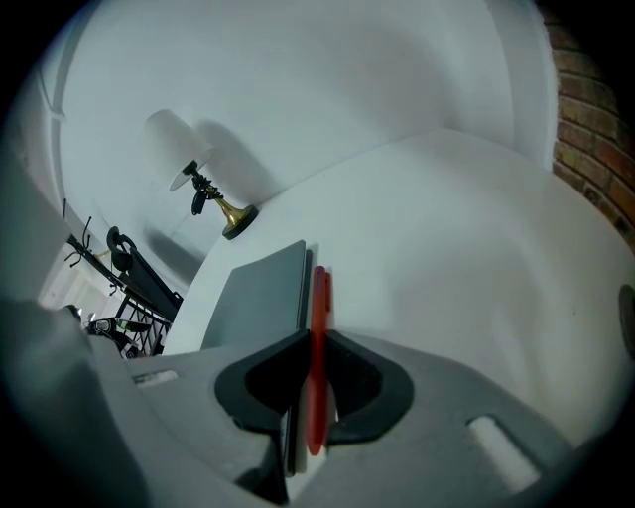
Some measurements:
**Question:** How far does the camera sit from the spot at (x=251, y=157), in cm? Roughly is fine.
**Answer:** Its depth is about 37 centimeters.

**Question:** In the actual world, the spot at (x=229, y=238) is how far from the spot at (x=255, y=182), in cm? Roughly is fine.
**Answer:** About 19 centimeters.

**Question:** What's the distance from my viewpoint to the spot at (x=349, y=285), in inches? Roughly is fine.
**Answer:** 5 inches or so.

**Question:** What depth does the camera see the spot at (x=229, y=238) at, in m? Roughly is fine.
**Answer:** The depth is 0.41 meters.

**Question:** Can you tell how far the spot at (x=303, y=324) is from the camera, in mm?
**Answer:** It's 125 millimeters away.

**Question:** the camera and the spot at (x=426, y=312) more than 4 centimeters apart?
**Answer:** yes

